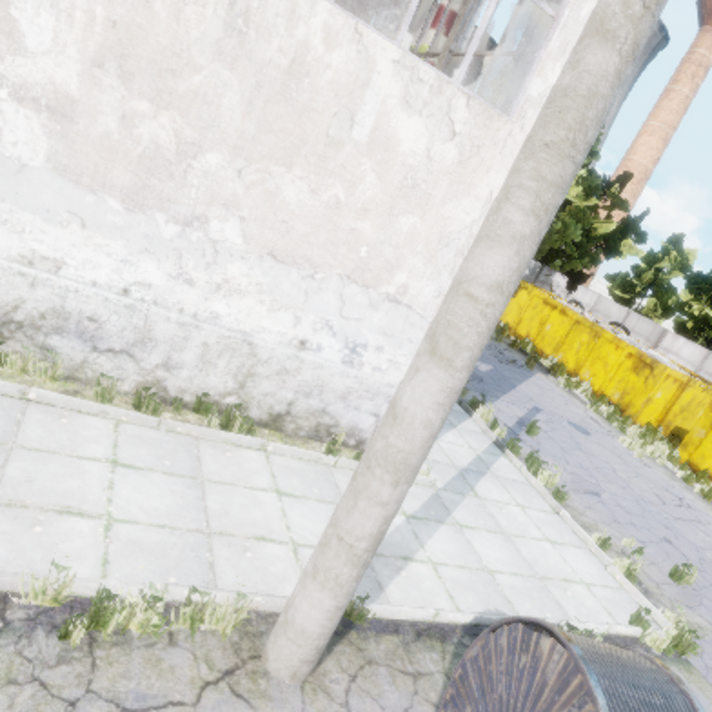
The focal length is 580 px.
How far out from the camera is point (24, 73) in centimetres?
658

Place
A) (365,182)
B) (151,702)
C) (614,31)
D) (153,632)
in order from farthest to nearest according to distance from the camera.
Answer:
(365,182) → (153,632) → (151,702) → (614,31)

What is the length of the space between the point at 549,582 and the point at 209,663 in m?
5.54

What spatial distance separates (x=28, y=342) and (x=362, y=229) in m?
4.50

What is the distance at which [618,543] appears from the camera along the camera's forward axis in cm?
1070

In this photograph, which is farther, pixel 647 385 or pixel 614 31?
pixel 647 385

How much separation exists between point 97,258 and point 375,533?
16.9 ft

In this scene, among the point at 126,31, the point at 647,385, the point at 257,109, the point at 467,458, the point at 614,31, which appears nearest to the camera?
the point at 614,31

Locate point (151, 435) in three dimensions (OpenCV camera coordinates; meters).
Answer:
(-2.60, 1.06, 7.56)

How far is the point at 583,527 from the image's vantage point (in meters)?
10.7

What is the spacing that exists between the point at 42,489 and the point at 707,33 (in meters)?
89.1

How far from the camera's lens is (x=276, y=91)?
729 centimetres

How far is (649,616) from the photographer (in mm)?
8508

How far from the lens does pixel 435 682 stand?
5440 mm

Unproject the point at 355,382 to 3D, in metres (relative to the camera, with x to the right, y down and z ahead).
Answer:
(0.02, 0.46, 9.14)

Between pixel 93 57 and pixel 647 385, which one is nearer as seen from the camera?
pixel 93 57

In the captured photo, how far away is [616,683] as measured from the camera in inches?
125

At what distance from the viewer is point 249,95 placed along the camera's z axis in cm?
722

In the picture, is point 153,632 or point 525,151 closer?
point 525,151

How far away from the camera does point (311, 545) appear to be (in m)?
6.73

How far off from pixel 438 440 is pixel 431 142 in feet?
19.4

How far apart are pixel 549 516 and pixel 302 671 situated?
710 cm

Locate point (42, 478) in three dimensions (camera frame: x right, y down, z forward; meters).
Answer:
(-3.15, 1.28, 5.96)
